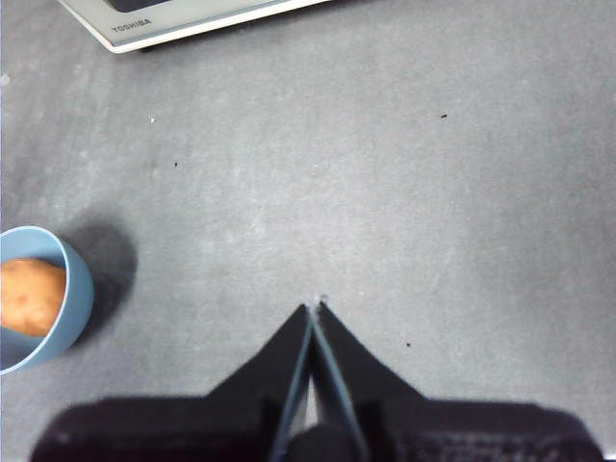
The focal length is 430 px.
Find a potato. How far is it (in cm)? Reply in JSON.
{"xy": [33, 283], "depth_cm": 34.0}
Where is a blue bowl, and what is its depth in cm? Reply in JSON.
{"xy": [24, 241], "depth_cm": 37.0}
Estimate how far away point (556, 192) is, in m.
0.312
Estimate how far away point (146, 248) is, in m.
0.389
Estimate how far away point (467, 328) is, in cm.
29.8
